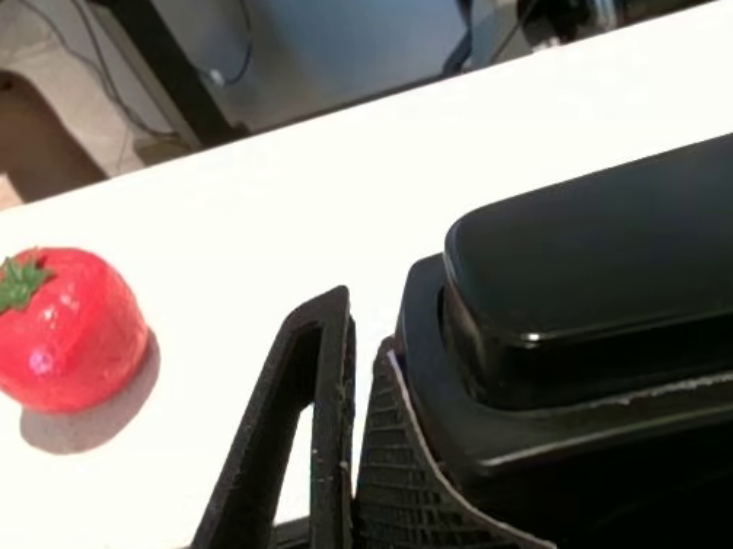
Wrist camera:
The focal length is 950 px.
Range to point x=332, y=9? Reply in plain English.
Point x=332, y=9 lies at roughly 1.74 m from the camera.
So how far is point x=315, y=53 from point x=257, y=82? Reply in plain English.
A straight line from point x=315, y=53 to point x=257, y=82 would be 0.13 m long.
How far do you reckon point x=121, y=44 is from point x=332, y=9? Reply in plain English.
The real-world distance between point x=121, y=44 and point x=332, y=9 is approximately 0.49 m.
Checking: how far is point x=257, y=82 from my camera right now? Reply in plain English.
Measured from the camera, point x=257, y=82 is 1.86 m away.
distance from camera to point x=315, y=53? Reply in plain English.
Point x=315, y=53 lies at roughly 1.81 m from the camera.
